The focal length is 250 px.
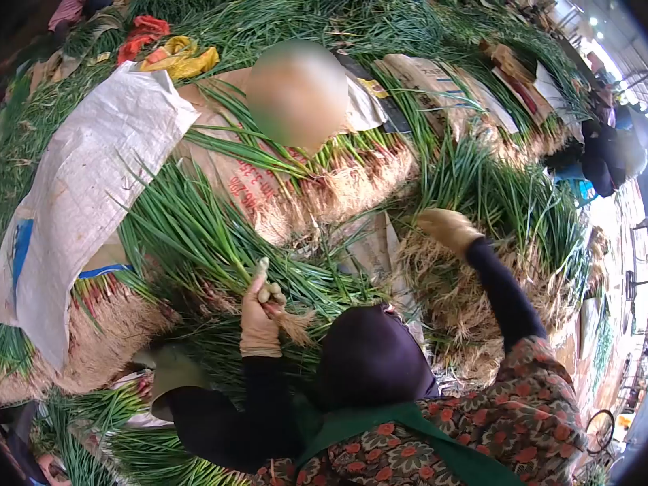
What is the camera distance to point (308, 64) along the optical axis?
56.6 cm

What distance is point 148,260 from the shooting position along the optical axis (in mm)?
503

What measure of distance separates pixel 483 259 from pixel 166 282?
678mm

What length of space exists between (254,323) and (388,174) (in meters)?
0.53

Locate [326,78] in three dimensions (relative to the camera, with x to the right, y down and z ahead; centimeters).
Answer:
(0.7, -46.1, 58.7)

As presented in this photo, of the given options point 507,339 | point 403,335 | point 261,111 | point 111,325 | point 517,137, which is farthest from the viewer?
point 517,137

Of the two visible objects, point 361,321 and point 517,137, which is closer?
point 361,321

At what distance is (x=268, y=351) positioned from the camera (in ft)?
1.20

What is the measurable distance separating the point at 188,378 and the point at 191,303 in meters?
0.20

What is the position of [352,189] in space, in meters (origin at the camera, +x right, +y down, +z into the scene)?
(0.074, -0.139, 0.628)

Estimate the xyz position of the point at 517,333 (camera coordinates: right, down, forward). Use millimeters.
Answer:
(328, 153, 305)

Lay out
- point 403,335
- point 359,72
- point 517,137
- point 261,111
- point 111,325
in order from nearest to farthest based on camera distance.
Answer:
point 403,335 → point 111,325 → point 261,111 → point 359,72 → point 517,137

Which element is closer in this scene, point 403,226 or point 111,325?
point 111,325

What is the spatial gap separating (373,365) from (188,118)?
60.7 cm

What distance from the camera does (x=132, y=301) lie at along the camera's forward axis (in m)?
0.42

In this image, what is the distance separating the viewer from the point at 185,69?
26.22 inches

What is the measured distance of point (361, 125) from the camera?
0.68m

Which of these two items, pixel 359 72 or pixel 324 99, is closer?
pixel 324 99

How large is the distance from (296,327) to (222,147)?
47.1 cm

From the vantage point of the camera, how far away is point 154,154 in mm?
457

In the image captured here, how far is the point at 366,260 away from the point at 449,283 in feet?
0.91

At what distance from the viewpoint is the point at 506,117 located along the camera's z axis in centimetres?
90.8

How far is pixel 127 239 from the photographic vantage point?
1.498 feet
